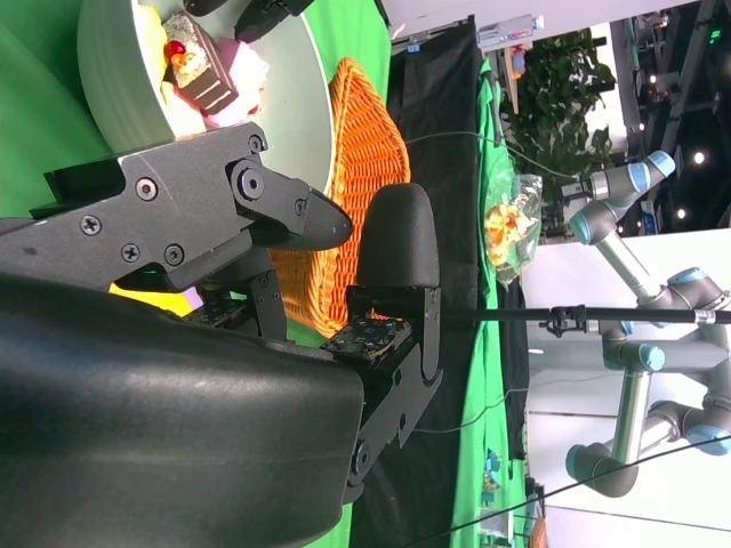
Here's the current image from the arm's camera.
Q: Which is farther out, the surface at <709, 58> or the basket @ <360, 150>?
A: The surface at <709, 58>
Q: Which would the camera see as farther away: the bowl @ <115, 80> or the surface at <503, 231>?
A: The surface at <503, 231>
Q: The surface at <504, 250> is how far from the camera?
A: Approximately 42.3 inches
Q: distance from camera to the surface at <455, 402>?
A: Approximately 35.1 inches
